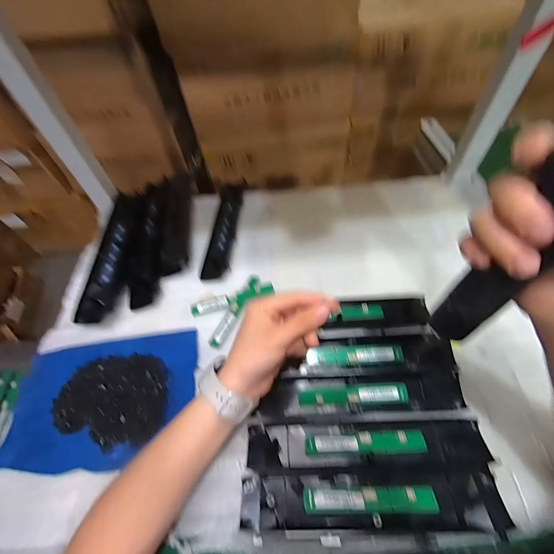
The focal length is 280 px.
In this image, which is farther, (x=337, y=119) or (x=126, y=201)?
(x=337, y=119)

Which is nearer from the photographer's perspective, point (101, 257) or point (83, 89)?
point (101, 257)

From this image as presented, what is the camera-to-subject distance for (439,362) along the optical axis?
0.369m

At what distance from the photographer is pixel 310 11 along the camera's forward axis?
2.480 feet

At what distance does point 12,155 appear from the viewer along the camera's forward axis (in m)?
1.096

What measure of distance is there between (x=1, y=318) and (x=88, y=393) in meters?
1.252

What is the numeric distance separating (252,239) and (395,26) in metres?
0.816

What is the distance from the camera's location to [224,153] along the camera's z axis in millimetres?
1028

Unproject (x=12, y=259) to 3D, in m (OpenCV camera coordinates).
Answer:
(-1.364, -0.089, 1.424)

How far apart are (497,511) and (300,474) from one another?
0.665 feet

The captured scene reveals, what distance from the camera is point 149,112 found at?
1075 mm

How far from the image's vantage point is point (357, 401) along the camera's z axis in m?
0.351

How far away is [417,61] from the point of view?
882 millimetres

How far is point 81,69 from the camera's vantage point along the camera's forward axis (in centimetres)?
91.9

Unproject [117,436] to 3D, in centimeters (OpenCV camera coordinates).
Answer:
(-20.1, 20.1, 34.7)

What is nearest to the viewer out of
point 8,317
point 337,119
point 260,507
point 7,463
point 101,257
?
point 260,507

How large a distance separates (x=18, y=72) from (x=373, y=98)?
0.975 meters

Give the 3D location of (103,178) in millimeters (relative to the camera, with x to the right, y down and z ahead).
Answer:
(-348, -198, 555)

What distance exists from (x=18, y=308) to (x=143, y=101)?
1.142 meters

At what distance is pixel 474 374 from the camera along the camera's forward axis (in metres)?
0.357

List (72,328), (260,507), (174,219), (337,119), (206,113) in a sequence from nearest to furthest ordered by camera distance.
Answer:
(260,507) < (72,328) < (174,219) < (206,113) < (337,119)

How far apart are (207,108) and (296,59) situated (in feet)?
1.026

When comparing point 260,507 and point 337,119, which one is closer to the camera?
point 260,507
